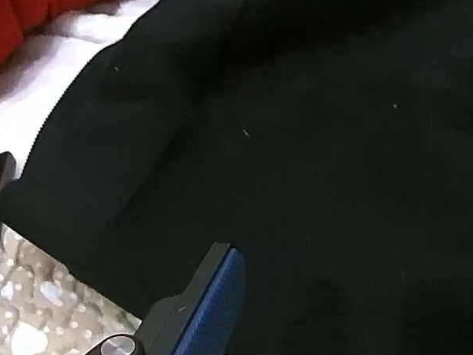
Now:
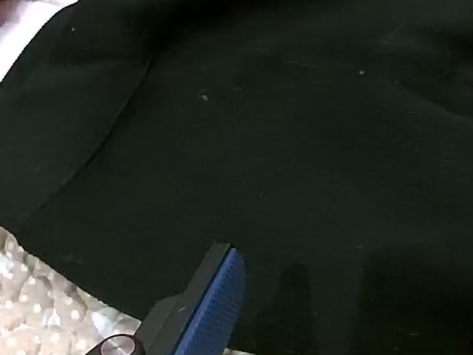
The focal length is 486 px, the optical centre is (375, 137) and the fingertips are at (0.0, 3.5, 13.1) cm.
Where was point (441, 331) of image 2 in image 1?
[472, 344]
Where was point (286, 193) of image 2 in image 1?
[327, 222]
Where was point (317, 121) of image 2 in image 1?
[355, 154]
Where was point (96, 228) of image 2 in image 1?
[147, 258]
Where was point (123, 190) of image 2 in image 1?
[172, 222]
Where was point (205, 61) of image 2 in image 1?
[246, 96]
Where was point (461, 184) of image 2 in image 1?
out of view
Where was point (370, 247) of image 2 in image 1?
[411, 274]
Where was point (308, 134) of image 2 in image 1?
[347, 166]
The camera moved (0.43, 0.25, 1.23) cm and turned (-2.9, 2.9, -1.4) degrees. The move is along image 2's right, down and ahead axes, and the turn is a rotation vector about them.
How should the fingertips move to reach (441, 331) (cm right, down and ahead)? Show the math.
Match in image 1: (472, 344)
Lens distortion: too large to triangulate
Estimated depth ~ 14.8 cm
Right of the camera ~ 2.1 cm
Down from the camera ~ 6.3 cm
From the fingertips = (right, down, depth) - fingertips = (2.1, 6.3, 14.8) - (0.0, 3.5, 13.1) = (2.1, 2.8, 1.7) cm
Is that point where the fingertips would close? no
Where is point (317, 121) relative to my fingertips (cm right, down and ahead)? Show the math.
Match in image 1: (355, 154)
Lens distortion: small
Corrected for the turn = (355, 154) rotated by (2.9, -2.9, 1.4) degrees = (330, 129)
Shift in x = 330 - 317 = 13 px
Pixels from centre = 330 - 375 = -45 px
Depth = (focal length * move right - pixels from centre * move ahead) / shift = (486 * 0.43 - (-45) * 1.23) / 13 = (208.98 - (-55.35)) / 13 = 264.33 / 13 = 20.3 cm
Right of the camera = (x - centre x) * depth / focal length = (317 - 375) * 20.3 / 486 = -2.4 cm
Down from the camera = (y - centre y) * depth / focal length = (121 - 137) * 20.3 / 486 = -0.7 cm
From the fingertips = (right, down, depth) - fingertips = (-2.4, -0.7, 20.3) - (0.0, 3.5, 13.1) = (-2.4, -4.2, 7.2) cm
Is that point where the fingertips would close? no
